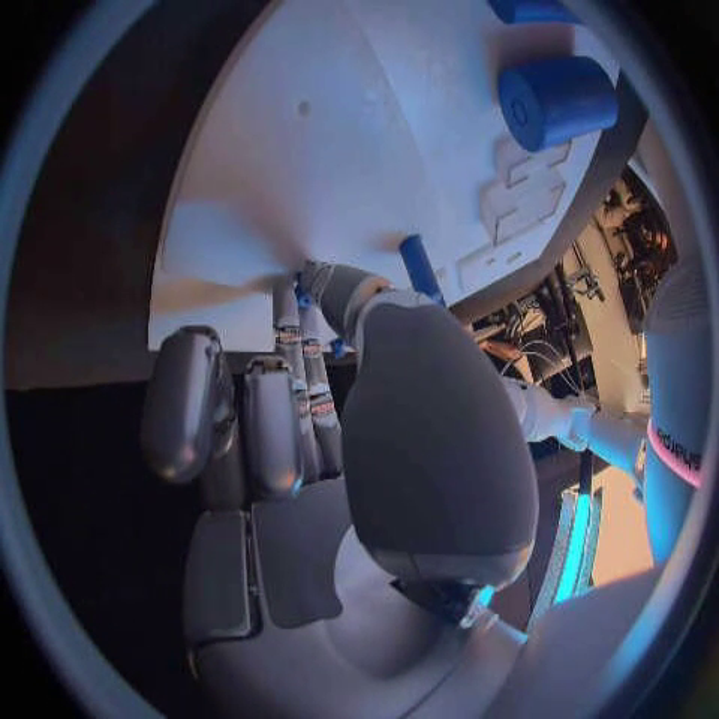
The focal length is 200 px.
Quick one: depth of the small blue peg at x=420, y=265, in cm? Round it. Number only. 12
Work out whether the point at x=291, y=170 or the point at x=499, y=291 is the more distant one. point at x=499, y=291
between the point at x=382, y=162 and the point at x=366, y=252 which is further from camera point at x=366, y=252
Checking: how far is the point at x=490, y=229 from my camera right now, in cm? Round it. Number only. 13
